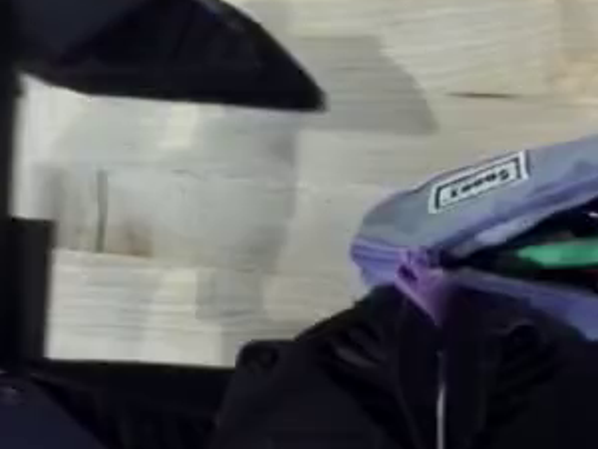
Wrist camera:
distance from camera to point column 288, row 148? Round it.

approximately 38 centimetres

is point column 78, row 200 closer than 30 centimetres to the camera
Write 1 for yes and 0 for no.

0

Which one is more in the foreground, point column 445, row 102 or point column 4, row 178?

point column 4, row 178

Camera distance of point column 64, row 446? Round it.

approximately 24 centimetres

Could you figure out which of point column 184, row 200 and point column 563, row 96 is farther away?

point column 184, row 200

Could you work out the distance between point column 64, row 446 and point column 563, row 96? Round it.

approximately 24 centimetres

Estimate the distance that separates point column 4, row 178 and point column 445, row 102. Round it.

approximately 19 centimetres

